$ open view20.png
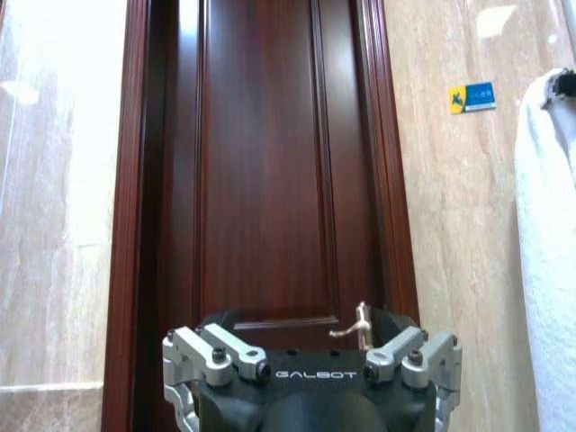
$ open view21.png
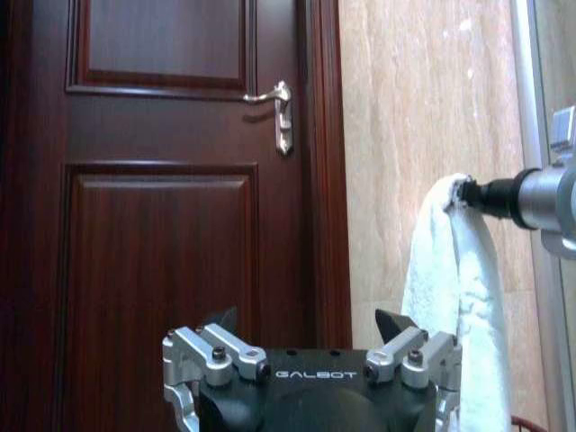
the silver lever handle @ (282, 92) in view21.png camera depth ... 76.2 cm
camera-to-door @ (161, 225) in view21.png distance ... 68.9 cm
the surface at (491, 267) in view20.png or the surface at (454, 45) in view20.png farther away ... the surface at (454, 45) in view20.png
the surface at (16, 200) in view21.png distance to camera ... 63.6 cm
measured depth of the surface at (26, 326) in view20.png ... 83.1 cm
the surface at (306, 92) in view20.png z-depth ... 99.7 cm
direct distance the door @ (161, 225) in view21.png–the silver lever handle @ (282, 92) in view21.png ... 39.0 cm
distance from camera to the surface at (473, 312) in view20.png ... 73.4 cm
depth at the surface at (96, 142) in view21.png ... 68.0 cm
